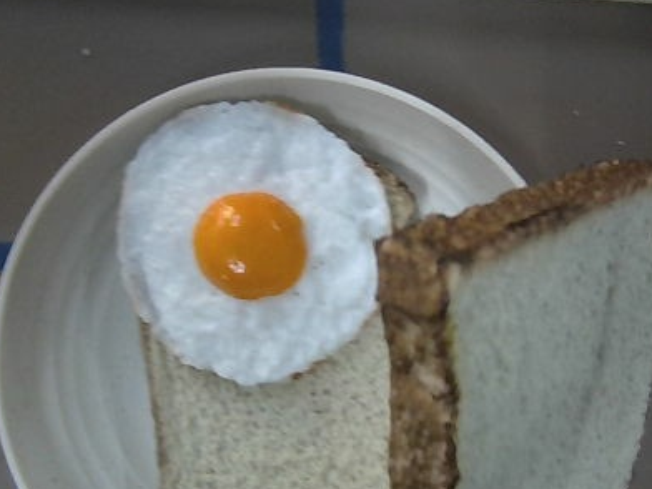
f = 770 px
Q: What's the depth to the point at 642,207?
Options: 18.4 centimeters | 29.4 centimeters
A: 18.4 centimeters
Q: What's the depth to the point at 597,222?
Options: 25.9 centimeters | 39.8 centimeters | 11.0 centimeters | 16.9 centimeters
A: 16.9 centimeters
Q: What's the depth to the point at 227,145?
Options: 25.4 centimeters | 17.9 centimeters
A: 25.4 centimeters
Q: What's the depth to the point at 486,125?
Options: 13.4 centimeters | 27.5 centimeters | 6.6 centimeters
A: 27.5 centimeters
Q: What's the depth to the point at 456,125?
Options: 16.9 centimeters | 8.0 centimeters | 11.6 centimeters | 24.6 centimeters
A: 24.6 centimeters
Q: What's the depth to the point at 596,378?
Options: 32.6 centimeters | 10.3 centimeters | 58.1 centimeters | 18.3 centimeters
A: 18.3 centimeters
